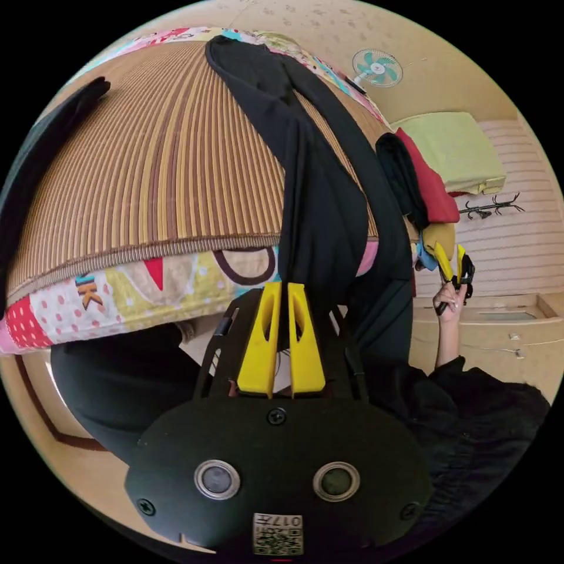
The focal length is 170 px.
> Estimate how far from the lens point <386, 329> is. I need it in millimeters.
402 millimeters
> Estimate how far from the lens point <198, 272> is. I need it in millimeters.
143 millimeters
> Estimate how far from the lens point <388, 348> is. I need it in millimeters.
385 millimeters
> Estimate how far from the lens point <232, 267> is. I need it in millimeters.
159 millimeters
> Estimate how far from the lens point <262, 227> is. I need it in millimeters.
164 millimeters
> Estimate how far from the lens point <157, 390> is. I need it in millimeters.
141 millimeters
